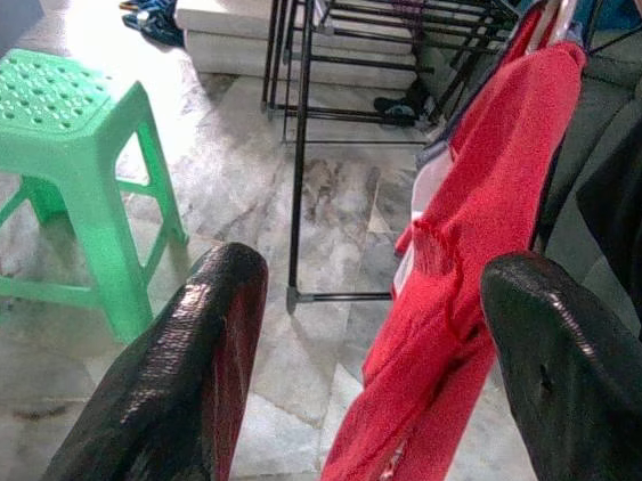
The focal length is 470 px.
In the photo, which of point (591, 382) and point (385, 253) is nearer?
point (591, 382)

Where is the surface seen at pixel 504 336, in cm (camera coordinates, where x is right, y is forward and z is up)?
(3.6, 9.0, -1.9)

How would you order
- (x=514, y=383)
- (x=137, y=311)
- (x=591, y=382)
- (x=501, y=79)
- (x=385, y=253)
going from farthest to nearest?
(x=385, y=253) > (x=137, y=311) > (x=501, y=79) > (x=514, y=383) > (x=591, y=382)

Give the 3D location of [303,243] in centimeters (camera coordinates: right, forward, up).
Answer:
(-3.9, 111.5, -0.7)

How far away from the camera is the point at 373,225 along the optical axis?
47.53 inches

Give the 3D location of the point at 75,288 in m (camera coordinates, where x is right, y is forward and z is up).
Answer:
(-0.403, 0.783, -0.080)

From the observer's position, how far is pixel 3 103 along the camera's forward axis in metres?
0.648

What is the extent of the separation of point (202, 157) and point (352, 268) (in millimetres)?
503

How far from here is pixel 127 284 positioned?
2.546ft

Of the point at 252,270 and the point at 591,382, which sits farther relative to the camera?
the point at 252,270

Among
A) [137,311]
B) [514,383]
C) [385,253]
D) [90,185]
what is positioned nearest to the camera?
[514,383]

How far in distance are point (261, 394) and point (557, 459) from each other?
80.6 centimetres

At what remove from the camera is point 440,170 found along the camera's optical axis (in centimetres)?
36.9

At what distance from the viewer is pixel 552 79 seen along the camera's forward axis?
270 mm

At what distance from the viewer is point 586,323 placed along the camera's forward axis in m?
0.066

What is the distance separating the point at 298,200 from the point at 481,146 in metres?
0.580

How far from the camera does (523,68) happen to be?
0.283 meters

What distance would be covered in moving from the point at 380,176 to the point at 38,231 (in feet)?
2.834

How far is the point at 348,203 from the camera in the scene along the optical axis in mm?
1254

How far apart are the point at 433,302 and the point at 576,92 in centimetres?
15.7

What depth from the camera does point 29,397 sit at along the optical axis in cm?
77.8

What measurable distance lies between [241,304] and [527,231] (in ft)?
0.770

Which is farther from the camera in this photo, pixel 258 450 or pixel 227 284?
pixel 258 450
